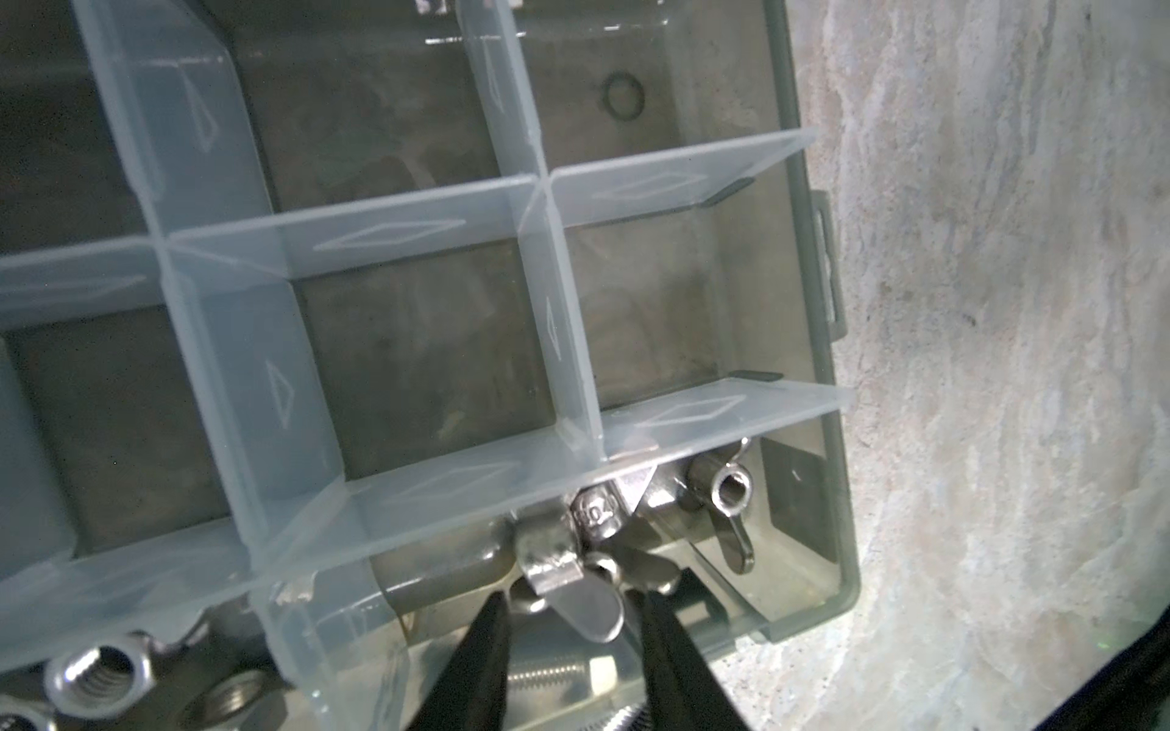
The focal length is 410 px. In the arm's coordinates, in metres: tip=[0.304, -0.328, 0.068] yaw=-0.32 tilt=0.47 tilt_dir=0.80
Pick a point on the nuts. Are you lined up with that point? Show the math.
Nuts: at (546, 555)
Where the gripper would land: (547, 542)
Gap right in the picture ≈ 0.000 m
Gap up in the picture ≈ -0.003 m
Picture right, in the arm's axes = (cos(yaw), sin(yaw)) = (cos(-0.32), sin(-0.32)) = (0.949, -0.315)
Picture up, in the arm's axes = (-sin(yaw), cos(yaw)) = (0.315, 0.949)
Move = gap right × picture right + gap up × picture up = 0.000 × (0.949, -0.315) + (-0.003) × (0.315, 0.949) = (-0.001, -0.003) m
New position = tip + move = (0.304, -0.328) + (-0.001, -0.003) = (0.303, -0.331) m
Length of the move = √((-0.001)² + (-0.003)²) = 0.003 m
Lined up (within 0.02 m)? 0.003 < 0.02, so yes
